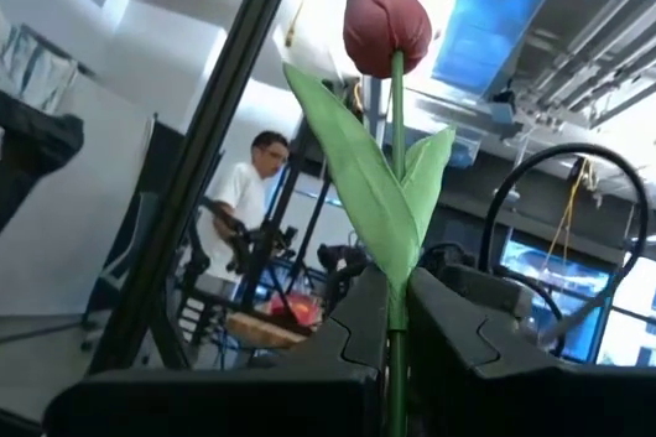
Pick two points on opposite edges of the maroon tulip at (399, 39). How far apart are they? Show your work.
Actual span ≈ 2.9 cm
Opposite edges: (344, 39), (431, 39)
Span in the image = 431 - 344 = 87 px
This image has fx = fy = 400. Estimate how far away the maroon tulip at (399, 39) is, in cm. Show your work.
Distance from the camera = focal length × actual span / span in the image = 400 × 2.9 / 87 = 13.3 cm
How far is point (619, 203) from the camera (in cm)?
458.2
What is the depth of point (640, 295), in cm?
437.8
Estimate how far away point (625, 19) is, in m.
2.570
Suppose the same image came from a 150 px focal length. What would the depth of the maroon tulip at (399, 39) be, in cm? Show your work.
Distance from the camera = focal length × actual span / span in the image = 150 × 2.9 / 87 = 5.0 cm
